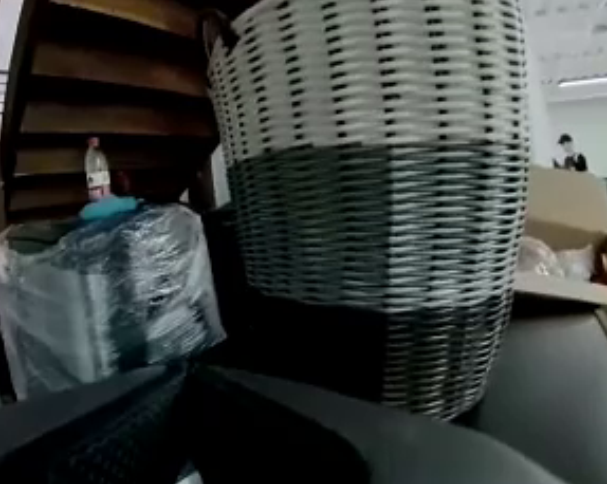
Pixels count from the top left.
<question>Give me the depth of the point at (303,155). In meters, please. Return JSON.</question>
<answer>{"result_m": 0.286}</answer>
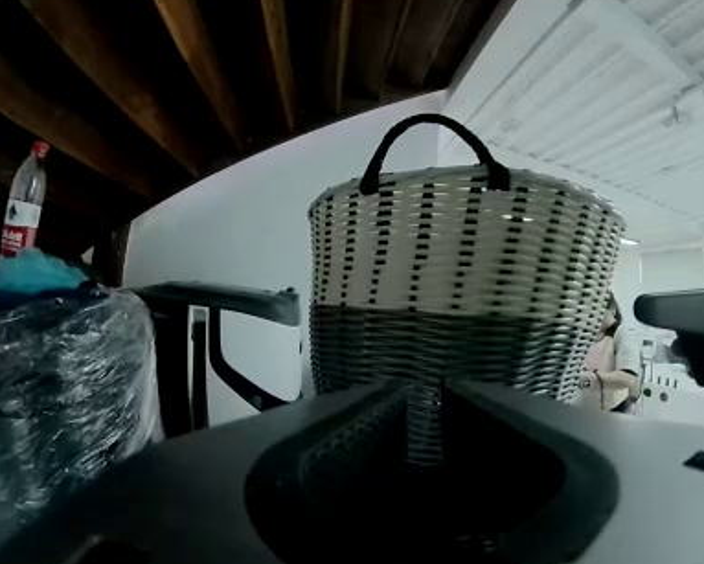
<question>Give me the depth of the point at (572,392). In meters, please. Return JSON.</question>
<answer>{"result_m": 0.259}</answer>
